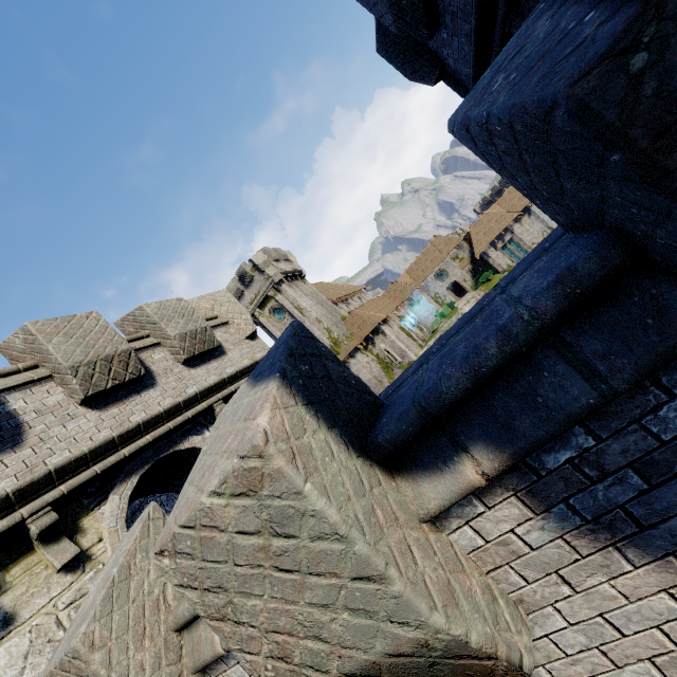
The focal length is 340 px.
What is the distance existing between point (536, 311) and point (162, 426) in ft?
25.0

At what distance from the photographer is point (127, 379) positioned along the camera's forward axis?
7.05 m

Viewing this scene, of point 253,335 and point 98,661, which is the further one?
point 253,335

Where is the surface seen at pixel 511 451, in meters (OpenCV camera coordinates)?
(0.83, 0.54, 1.62)

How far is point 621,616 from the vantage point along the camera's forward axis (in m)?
1.72

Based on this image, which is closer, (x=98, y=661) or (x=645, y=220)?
(x=645, y=220)

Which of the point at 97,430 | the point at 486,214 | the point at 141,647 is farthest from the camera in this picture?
the point at 486,214

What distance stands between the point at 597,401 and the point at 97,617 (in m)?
4.22

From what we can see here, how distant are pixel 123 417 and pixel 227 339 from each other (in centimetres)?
422

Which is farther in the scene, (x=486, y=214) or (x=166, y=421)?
(x=486, y=214)

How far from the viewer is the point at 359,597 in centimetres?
160

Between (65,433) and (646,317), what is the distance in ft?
25.2

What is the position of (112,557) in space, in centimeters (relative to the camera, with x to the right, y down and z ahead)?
(-267, 259, 400)

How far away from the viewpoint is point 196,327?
9.23m

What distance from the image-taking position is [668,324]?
1330mm

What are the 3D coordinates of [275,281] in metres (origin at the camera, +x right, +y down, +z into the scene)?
(-6.62, -5.96, 35.62)

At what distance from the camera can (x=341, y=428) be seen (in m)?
2.05

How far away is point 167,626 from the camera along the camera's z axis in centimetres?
324

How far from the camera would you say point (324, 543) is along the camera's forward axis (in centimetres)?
160

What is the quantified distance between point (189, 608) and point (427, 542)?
8.47 feet

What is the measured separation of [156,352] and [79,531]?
13.3 feet

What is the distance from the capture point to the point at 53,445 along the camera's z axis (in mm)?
5637

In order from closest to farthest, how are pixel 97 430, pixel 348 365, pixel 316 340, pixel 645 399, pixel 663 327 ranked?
pixel 663 327 < pixel 645 399 < pixel 316 340 < pixel 97 430 < pixel 348 365
